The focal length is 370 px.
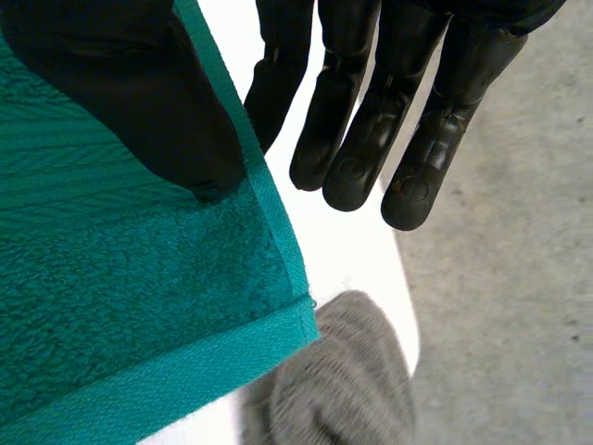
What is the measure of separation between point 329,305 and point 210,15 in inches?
10.12

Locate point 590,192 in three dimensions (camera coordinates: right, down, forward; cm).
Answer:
(37.3, -3.4, 45.3)

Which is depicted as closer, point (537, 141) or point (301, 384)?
point (301, 384)

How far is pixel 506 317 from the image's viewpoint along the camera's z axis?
1.743 ft

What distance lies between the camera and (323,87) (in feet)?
0.442

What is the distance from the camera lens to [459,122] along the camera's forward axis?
0.118 meters

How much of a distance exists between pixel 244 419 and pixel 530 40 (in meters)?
0.528

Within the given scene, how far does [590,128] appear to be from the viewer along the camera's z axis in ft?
1.446

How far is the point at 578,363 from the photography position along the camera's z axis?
0.498 meters

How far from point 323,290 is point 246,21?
252 mm

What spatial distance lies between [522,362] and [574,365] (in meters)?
0.062

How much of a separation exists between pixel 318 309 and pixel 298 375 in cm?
13.4

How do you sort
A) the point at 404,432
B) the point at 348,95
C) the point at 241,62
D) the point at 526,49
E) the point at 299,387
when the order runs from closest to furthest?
the point at 348,95
the point at 299,387
the point at 404,432
the point at 241,62
the point at 526,49

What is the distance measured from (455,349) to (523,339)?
98 mm

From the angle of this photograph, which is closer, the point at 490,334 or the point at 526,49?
the point at 526,49

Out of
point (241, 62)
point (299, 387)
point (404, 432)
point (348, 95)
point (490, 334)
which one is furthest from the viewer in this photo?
point (490, 334)

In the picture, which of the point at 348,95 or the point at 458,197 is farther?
the point at 458,197

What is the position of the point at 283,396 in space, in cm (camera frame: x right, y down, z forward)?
(-0.5, 9.2, 18.8)

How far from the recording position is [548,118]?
459 mm

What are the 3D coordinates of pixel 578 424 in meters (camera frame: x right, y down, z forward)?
(0.404, 0.290, 0.514)

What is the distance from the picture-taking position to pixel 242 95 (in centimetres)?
29.5

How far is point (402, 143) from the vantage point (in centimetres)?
55.0

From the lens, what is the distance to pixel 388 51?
0.385 ft
